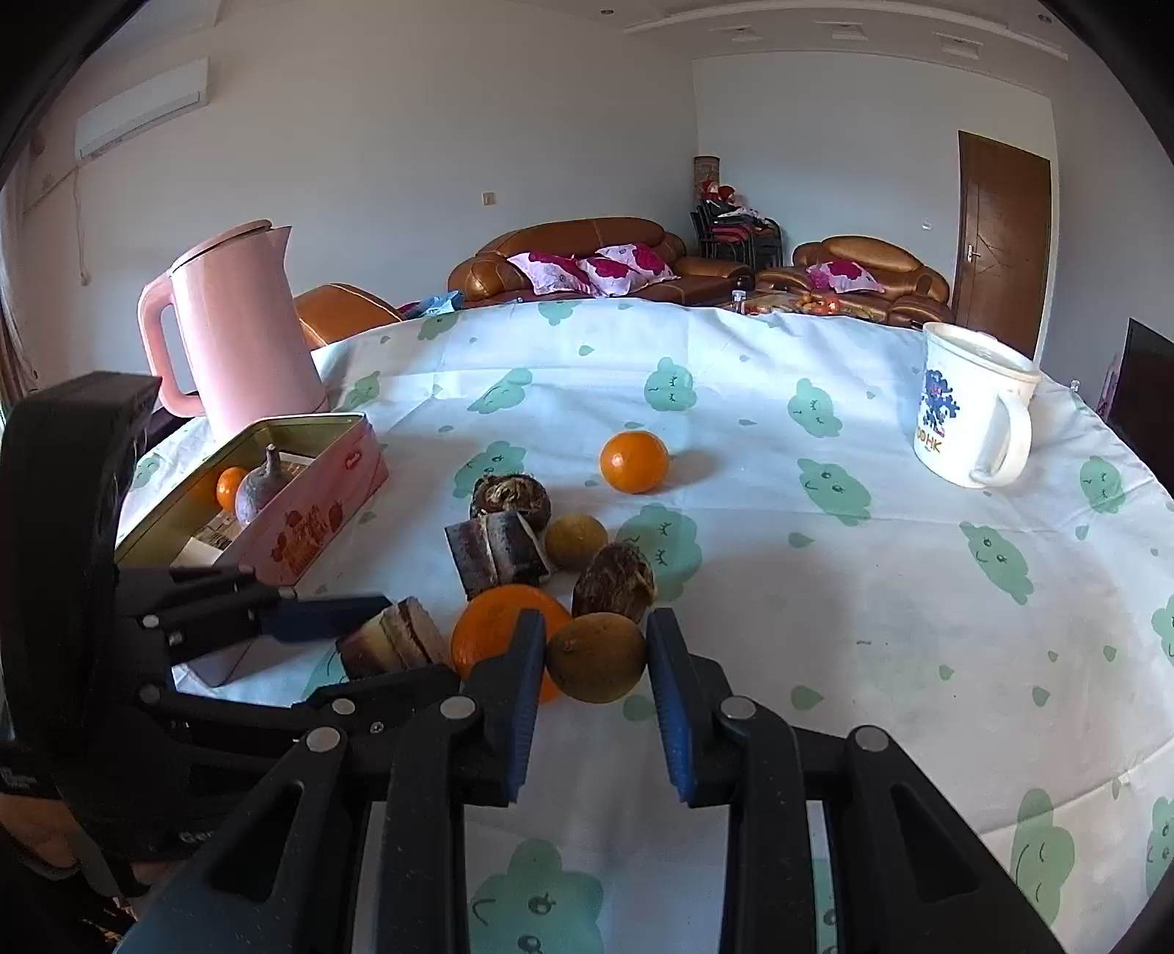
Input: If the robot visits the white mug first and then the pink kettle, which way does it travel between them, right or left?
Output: left
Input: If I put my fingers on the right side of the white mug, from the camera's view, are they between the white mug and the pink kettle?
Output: no
